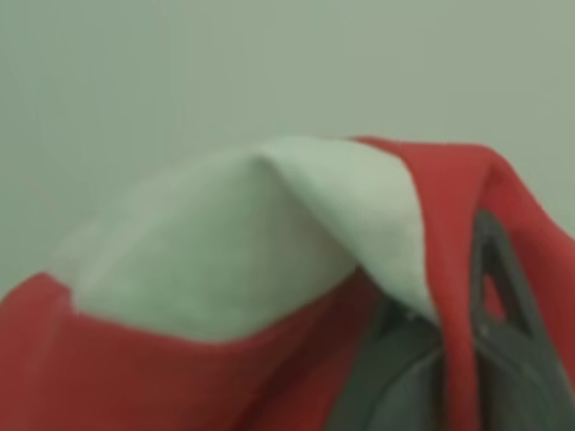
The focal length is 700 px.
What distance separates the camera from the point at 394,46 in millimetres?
480

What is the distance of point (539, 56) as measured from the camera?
0.493m

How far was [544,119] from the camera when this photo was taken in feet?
1.663

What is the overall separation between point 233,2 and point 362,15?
0.086 meters

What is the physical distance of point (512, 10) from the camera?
18.98 inches

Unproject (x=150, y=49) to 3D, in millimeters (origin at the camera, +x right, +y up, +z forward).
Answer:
(-83, 105, 464)

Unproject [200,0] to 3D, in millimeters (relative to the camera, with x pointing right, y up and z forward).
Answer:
(-52, 137, 460)

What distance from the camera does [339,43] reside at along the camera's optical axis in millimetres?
476

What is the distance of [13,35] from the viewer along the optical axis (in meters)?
0.454

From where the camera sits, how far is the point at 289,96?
0.482m

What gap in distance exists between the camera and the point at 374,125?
1.618ft

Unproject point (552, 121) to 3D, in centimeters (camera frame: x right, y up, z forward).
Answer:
(20.7, 7.4, 50.8)

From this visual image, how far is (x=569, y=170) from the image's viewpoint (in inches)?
20.48
